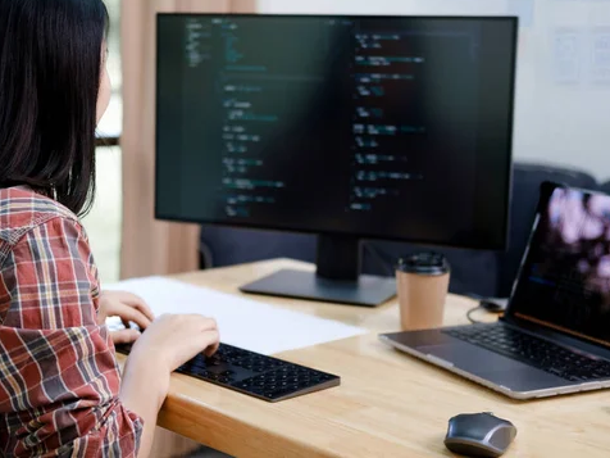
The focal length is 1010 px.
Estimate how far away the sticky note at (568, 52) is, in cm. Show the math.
Endpoints: (566, 27), (566, 84)
Physical size ≈ 12.4 cm
Size in pixels = 84 − 27 = 57 px
Depth = focal length × physical size / size in pixels = 1010 × 12.4 / 57 = 219.7 cm
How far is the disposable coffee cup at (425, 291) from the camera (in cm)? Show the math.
Endpoints: (423, 252), (422, 329)
Physical size ≈ 11.9 cm
Size in pixels = √((423 − 422)² + (329 − 252)²) = 77 px
Depth = focal length × physical size / size in pixels = 1010 × 11.9 / 77 = 156.1 cm
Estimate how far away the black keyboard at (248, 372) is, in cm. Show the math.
Endpoints: (176, 370), (339, 380)
Physical size ≈ 21.1 cm
Size in pixels = √((339 − 176)² + (380 − 370)²) = 163 px
Depth = focal length × physical size / size in pixels = 1010 × 21.1 / 163 = 130.7 cm
